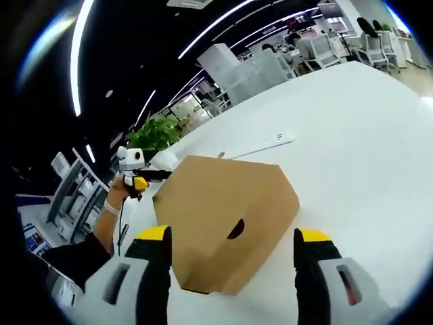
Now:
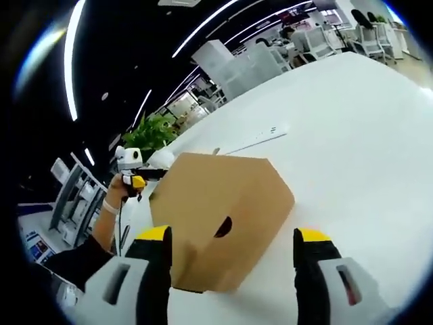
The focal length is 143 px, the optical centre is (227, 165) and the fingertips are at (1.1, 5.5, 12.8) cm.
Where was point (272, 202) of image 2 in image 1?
[280, 206]
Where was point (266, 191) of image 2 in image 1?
[276, 196]
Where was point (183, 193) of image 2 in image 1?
[190, 196]
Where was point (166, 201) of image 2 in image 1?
[171, 204]
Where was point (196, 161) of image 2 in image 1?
[203, 164]
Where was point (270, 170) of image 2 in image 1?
[281, 177]
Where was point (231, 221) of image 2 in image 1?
[244, 224]
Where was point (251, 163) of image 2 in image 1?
[262, 169]
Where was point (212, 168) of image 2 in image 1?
[220, 173]
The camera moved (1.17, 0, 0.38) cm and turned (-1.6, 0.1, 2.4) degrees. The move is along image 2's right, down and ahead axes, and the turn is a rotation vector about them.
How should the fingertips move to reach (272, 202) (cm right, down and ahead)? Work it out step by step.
Same point in image 1: (280, 206)
Lens distortion: small
Without the rotation = (280, 206) rotated by (1.6, -0.1, -2.4) degrees = (281, 199)
Parallax in x = 281 − 272 = 9 px, too small to triangulate
Depth ≈ 14.2 cm
Right of the camera ≈ 4.7 cm
Down from the camera ≈ 4.0 cm
Offset = (right, down, depth) − fingertips = (4.7, 4.0, 14.2) − (1.1, 5.5, 12.8) = (3.6, -1.5, 1.4) cm
If I closed now, would that point be between the fingertips? maybe
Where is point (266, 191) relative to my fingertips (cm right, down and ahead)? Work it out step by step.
Same point in image 1: (276, 196)
Lens distortion: too large to triangulate
Depth ≈ 13.5 cm
Right of the camera ≈ 3.9 cm
Down from the camera ≈ 2.6 cm
Offset = (right, down, depth) − fingertips = (3.9, 2.6, 13.5) − (1.1, 5.5, 12.8) = (2.8, -2.9, 0.7) cm
If I closed now, would that point be between the fingertips? no
